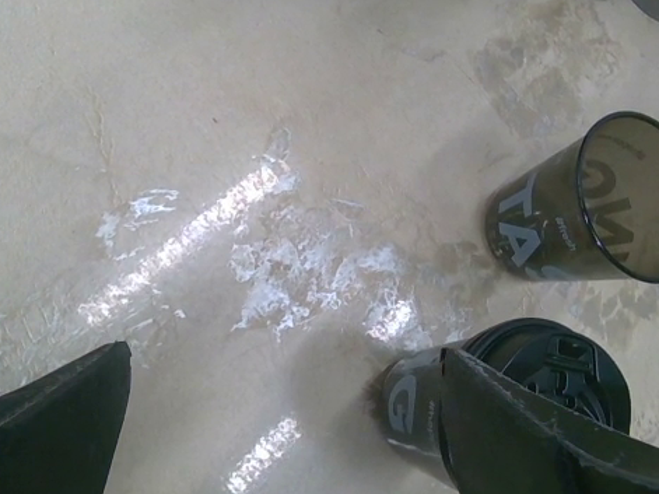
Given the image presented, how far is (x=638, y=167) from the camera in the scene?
315mm

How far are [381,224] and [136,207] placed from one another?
13.8 cm

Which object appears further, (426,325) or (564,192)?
(426,325)

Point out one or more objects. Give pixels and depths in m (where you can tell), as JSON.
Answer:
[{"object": "lidded cup", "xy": [416, 405], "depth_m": 0.245}, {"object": "uncovered cup", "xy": [596, 202]}]

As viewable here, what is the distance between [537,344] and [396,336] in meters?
0.11

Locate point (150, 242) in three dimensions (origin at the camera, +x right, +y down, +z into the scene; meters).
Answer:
(-0.091, -0.002, 0.273)

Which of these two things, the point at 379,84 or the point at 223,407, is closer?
the point at 223,407

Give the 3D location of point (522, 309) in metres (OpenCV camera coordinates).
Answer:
(0.124, 0.041, 0.353)

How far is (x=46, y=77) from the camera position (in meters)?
0.27

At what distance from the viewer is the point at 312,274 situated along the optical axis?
0.30 meters

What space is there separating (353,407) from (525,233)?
136mm

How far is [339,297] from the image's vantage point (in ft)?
1.00

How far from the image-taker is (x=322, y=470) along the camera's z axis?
11.16 inches

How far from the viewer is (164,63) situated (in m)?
0.29

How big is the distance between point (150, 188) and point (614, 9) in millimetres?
392

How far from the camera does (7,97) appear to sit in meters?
0.26

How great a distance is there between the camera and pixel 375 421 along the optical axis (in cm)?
30.0

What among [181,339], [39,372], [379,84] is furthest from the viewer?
[379,84]
